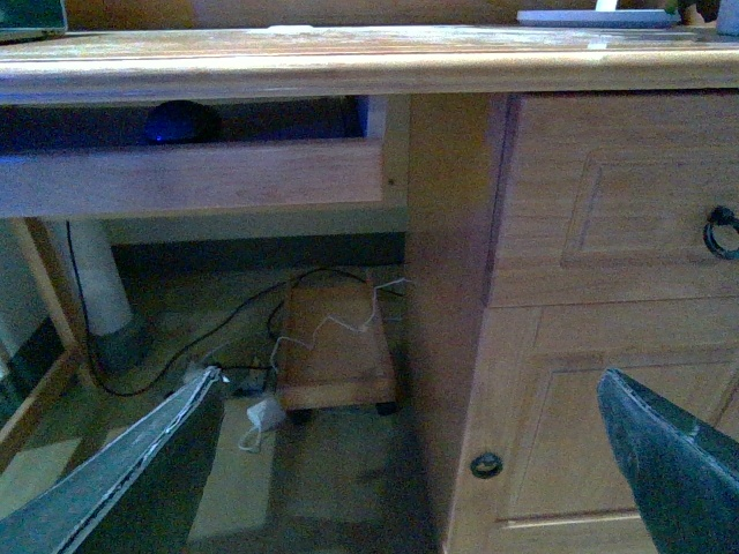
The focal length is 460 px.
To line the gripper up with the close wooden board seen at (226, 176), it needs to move eleven centimetres left.
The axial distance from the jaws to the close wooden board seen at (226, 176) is twenty-six centimetres.
